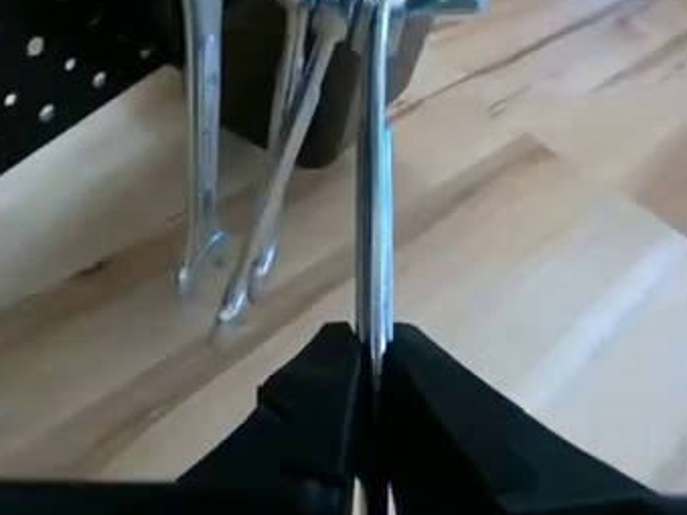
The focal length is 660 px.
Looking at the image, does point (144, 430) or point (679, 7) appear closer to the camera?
point (144, 430)

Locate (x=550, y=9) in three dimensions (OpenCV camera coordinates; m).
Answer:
(0.128, -0.155, 0.417)

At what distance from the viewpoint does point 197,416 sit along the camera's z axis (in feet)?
0.636

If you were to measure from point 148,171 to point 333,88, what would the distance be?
0.260 ft

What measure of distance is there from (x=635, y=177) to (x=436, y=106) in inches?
3.86

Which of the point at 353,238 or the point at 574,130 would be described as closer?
the point at 353,238

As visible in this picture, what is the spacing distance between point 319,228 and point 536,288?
0.086 m

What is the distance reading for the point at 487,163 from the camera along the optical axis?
302 millimetres

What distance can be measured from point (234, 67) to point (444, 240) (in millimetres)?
107

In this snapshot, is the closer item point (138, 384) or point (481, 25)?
point (138, 384)

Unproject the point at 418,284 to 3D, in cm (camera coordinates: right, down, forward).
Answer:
(2.7, 1.0, 24.6)

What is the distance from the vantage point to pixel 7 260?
0.213 metres

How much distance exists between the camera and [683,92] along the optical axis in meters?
0.380

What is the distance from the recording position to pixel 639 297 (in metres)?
0.267

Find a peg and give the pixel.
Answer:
(444, 1)

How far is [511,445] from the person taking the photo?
0.068 m

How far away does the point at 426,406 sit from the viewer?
7.7 centimetres

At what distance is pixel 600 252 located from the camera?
0.279 meters
